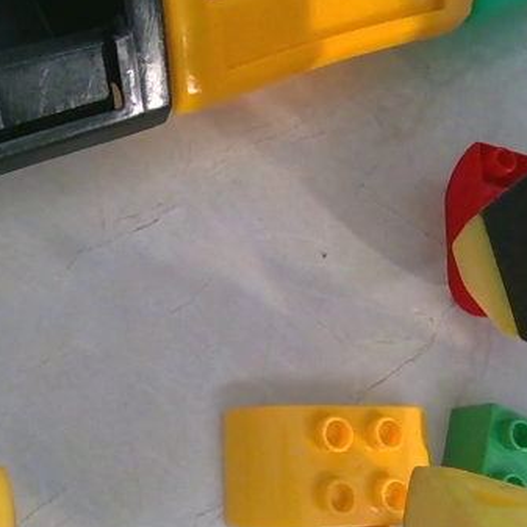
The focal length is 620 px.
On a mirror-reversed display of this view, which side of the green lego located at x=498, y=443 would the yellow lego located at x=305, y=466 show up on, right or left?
right
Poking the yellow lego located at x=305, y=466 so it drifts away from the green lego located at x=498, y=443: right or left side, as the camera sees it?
right
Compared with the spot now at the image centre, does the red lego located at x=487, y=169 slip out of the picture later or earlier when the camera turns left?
earlier
